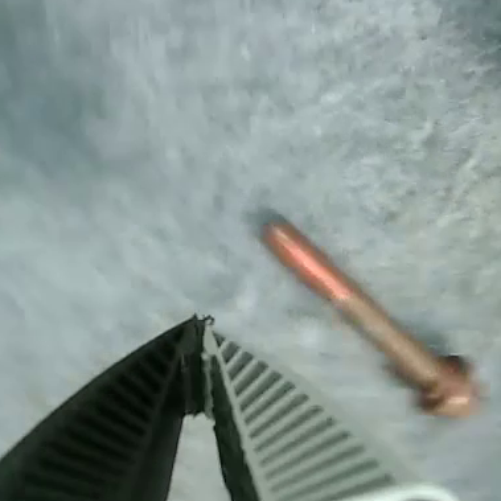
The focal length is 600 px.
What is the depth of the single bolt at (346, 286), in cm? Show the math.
Real size: about 7.7 cm
Edge pixels: (277, 217), (470, 410)
Apparent size = sqrt((470 - 277)^2 + (410 - 217)^2) = 273 px
Distance from the camera = focal length * real size / apparent size = 600 * 7.7 / 273 = 16.9 cm
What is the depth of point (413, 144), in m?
0.164
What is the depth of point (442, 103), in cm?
16.1
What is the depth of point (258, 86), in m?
0.160
